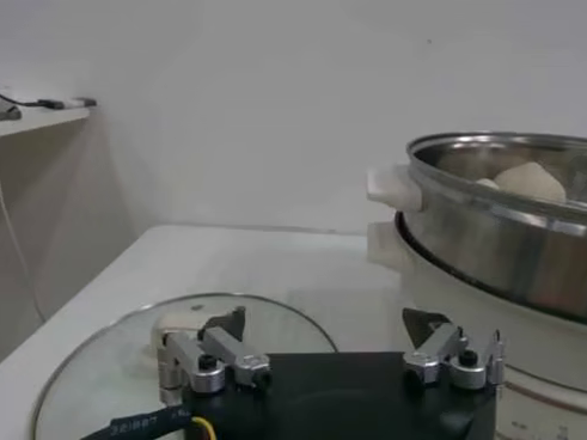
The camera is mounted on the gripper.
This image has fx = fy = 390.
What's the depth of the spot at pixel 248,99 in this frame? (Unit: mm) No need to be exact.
The distance between the lens and the spot at pixel 248,99 is 644 mm.
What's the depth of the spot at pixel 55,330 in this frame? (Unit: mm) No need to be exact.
The distance between the lens and the spot at pixel 55,330 is 453 mm.
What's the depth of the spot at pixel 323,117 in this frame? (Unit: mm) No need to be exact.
The distance between the lens and the spot at pixel 323,117 is 640 mm.
